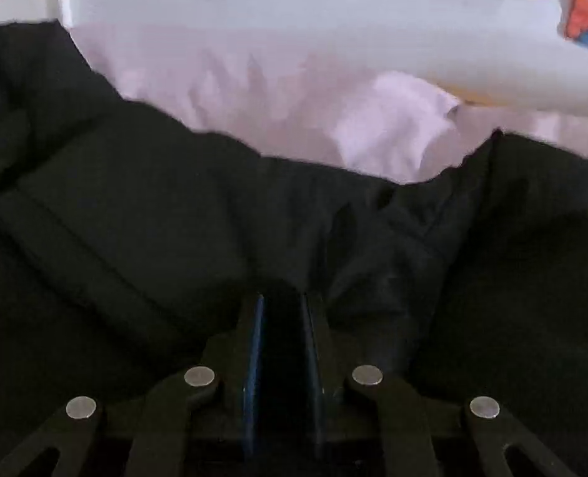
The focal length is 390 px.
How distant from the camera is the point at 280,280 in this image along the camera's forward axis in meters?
0.13

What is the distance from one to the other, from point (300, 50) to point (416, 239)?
0.696 feet

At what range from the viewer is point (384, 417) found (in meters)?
0.07

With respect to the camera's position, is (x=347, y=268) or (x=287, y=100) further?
(x=287, y=100)

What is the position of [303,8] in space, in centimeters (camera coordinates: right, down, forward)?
(1.0, -21.1, 30.8)

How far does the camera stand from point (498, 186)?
0.15 m

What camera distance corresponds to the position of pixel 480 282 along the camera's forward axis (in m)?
0.13

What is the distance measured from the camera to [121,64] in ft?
0.81

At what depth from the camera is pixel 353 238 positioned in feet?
0.45

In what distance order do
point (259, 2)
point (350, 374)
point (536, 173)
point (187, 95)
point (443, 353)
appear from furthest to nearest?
point (259, 2) > point (187, 95) > point (536, 173) > point (443, 353) > point (350, 374)

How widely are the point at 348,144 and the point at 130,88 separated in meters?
0.15

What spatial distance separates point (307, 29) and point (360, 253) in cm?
27.5

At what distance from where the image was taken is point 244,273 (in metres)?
0.13

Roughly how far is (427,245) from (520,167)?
60 millimetres

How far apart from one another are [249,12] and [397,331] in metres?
0.33

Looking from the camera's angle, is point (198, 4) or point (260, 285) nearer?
point (260, 285)

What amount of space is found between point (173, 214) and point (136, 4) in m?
0.33

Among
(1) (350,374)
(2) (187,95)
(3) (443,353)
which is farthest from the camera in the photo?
(2) (187,95)

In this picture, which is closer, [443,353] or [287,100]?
[443,353]

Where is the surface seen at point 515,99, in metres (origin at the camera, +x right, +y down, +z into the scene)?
(0.215, -0.128, 0.308)

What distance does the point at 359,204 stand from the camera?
144 mm

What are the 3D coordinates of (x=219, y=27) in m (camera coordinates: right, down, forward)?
(-0.074, -0.209, 0.335)

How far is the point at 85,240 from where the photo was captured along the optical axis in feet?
0.45
